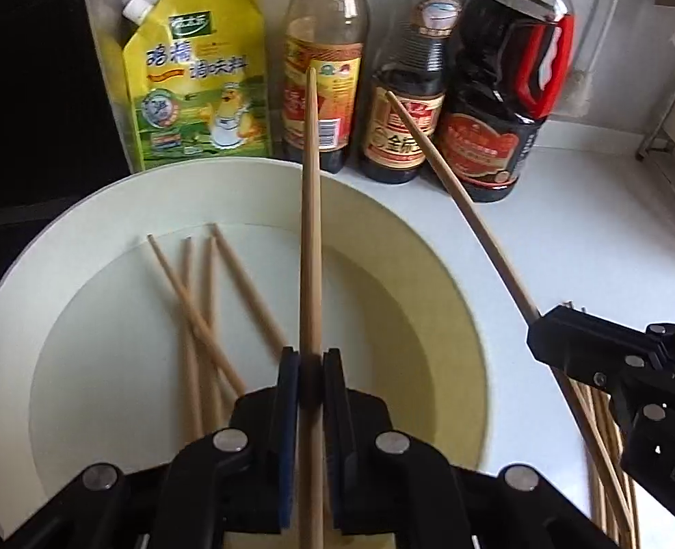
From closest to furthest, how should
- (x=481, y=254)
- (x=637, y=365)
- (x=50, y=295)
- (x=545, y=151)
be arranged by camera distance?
1. (x=637, y=365)
2. (x=50, y=295)
3. (x=481, y=254)
4. (x=545, y=151)

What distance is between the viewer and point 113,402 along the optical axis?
8.75 inches

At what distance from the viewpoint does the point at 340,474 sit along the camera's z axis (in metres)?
0.074

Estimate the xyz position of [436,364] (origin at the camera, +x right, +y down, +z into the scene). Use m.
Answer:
(0.063, 0.057, 0.255)

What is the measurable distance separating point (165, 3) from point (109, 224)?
19.3 centimetres

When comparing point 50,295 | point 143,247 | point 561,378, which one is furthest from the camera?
point 143,247

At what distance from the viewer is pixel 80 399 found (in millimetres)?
218

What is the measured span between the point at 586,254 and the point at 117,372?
421mm

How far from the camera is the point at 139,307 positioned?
261 mm

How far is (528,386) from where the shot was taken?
0.286 m

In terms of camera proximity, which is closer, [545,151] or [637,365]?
[637,365]

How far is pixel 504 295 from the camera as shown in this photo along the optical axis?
0.332 meters

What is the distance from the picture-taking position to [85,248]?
252mm

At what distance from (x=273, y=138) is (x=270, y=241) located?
138mm

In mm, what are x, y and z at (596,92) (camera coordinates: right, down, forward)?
(330, -221, 416)

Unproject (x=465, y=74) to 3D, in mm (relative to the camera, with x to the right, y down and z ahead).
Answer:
(111, -167, 314)

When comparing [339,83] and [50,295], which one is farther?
[339,83]

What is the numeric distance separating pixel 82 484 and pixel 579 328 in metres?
0.153

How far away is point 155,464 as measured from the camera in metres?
0.206

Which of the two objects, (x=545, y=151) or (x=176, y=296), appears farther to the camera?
(x=545, y=151)

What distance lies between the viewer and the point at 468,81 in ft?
1.034

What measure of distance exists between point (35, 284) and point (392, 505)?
0.846 feet

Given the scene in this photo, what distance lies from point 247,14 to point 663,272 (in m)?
0.506
